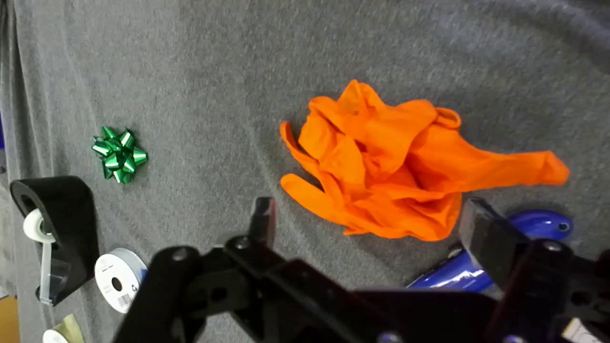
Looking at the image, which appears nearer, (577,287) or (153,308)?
(153,308)

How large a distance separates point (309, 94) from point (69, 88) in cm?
33.0

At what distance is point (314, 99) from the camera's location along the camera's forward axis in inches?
11.17

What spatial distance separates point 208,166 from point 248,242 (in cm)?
26.7

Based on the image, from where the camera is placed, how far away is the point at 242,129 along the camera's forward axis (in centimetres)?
33.8

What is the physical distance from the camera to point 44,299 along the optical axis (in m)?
0.45

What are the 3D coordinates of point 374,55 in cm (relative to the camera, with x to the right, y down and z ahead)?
(5.3, -9.1, 26.9)

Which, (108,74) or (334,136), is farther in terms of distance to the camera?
(108,74)

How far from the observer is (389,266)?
11.62 inches

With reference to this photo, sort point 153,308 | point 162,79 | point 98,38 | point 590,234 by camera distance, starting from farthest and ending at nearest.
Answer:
point 98,38, point 162,79, point 590,234, point 153,308

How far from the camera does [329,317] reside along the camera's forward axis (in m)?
0.08

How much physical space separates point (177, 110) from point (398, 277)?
0.898ft

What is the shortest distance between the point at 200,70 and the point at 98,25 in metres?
0.15

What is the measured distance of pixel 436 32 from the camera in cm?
24.7

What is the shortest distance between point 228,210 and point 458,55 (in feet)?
0.84

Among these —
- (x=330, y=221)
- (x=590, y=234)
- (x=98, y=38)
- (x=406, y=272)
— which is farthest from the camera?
(x=98, y=38)

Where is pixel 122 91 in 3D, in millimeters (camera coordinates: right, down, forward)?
(-208, -93, 398)

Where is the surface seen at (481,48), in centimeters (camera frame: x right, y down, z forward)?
(11.9, -8.5, 23.7)

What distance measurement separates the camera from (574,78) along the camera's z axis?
21.8 centimetres

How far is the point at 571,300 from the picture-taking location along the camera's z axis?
113mm

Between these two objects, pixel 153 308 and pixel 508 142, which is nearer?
pixel 153 308

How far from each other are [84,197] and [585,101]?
0.53 m

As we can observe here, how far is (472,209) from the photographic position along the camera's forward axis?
151mm
